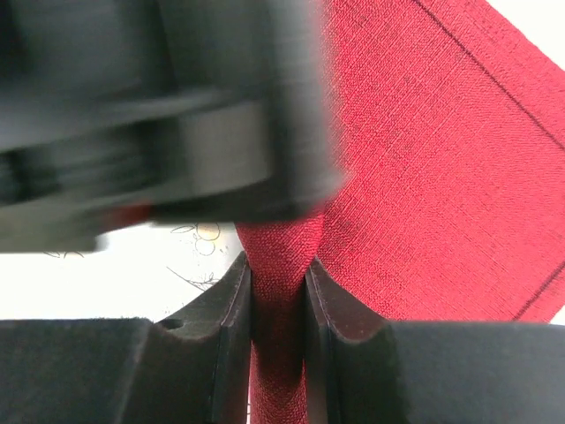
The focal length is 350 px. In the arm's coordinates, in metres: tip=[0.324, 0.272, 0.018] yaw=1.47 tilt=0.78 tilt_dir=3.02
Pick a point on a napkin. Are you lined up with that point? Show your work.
Napkin: pixel (441, 159)
Where the gripper would land if lowered straight down: (279, 260)
Error right in the image ≈ 0.070 m
Error up in the image ≈ 0.043 m
Image right, in the arm's axes = (cos(yaw), sin(yaw)) = (cos(1.47), sin(1.47)) = (0.101, 0.995)
Image up, in the arm's axes = (-sin(yaw), cos(yaw)) = (-0.995, 0.101)
Move = error right × image right + error up × image up = 0.070 × (0.101, 0.995) + 0.043 × (-0.995, 0.101) = (-0.036, 0.074) m
Target = tip + move = (0.324, 0.272) + (-0.036, 0.074) = (0.288, 0.346) m
Length of the move = √((-0.036)² + 0.074²) = 0.082 m
Lined up (within 0.02 m)? 0.082 ≥ 0.02, so no
